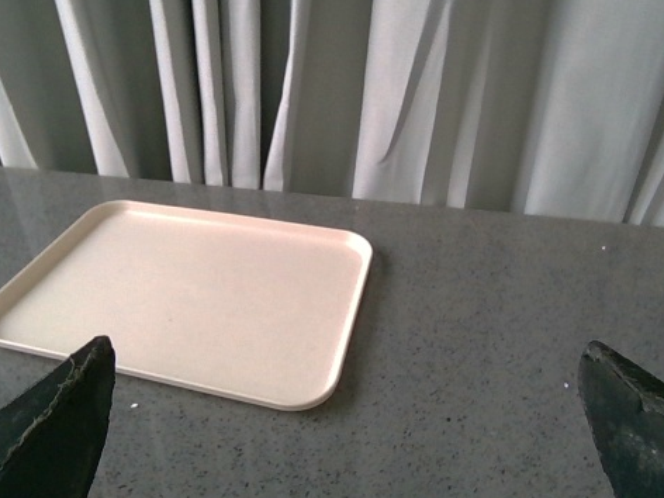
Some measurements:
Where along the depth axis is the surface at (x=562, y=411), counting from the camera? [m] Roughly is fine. About 0.40 m.
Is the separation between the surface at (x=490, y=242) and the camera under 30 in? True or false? True.
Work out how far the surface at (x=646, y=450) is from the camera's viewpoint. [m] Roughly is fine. About 0.09 m.
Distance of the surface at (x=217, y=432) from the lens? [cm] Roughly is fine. About 38 cm.
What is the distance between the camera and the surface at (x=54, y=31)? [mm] About 611 mm.
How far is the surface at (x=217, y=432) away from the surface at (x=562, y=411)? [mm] About 239 mm.
